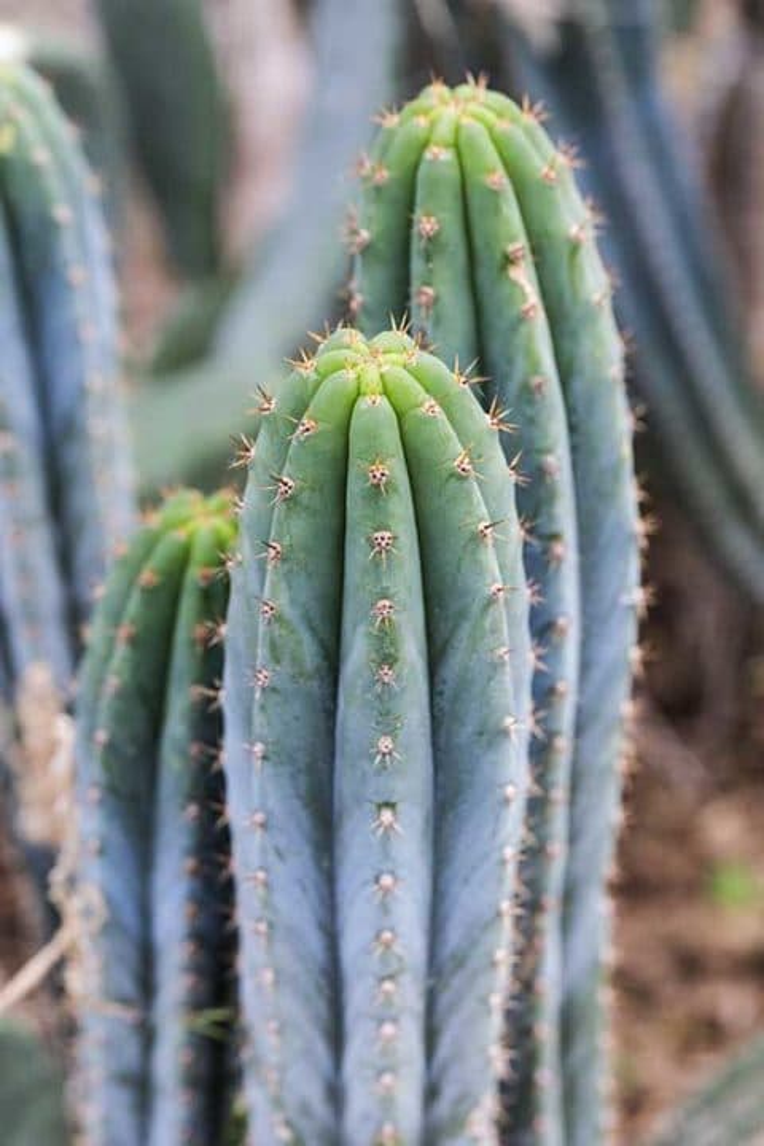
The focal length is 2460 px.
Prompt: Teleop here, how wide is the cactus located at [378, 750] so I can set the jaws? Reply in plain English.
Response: For the cactus located at [378, 750], the width is 8.8cm.

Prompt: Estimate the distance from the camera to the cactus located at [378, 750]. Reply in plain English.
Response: The distance between the camera and the cactus located at [378, 750] comes out to 72.3cm.

